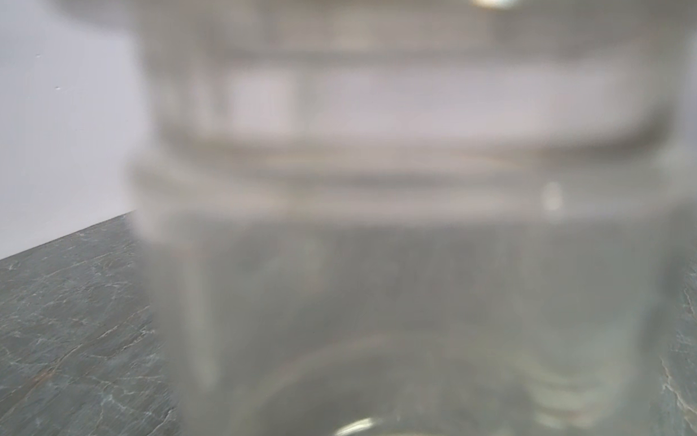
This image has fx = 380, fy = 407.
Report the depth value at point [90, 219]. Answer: 512 mm
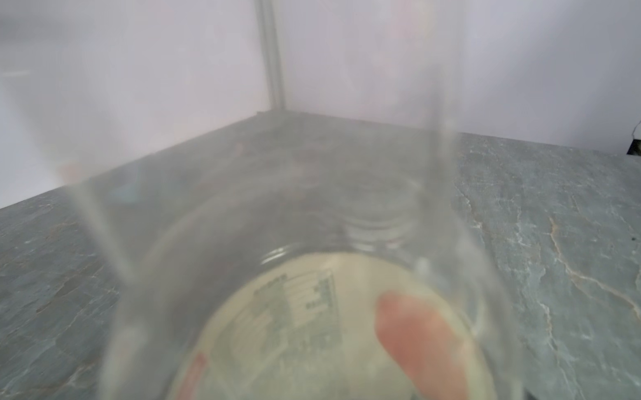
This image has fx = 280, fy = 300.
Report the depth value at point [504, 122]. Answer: 486 mm
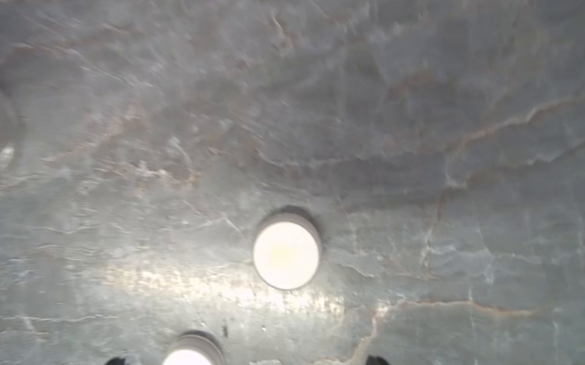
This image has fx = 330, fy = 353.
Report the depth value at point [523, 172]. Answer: 192 mm
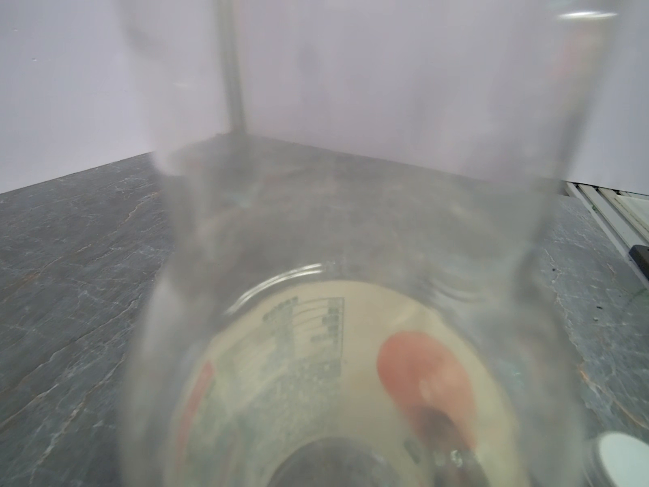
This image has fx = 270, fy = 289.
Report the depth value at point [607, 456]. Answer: 130 mm
